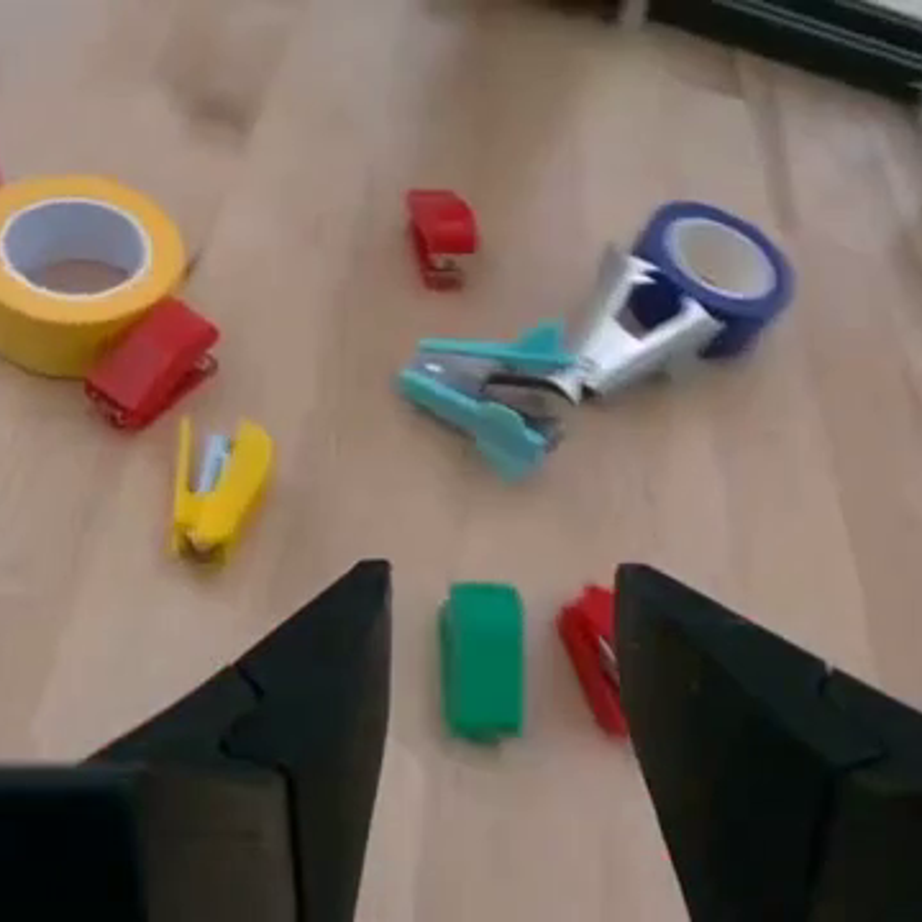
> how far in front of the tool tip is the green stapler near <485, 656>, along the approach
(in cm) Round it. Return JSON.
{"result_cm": 8}
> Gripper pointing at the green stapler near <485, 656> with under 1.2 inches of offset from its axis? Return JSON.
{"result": false}
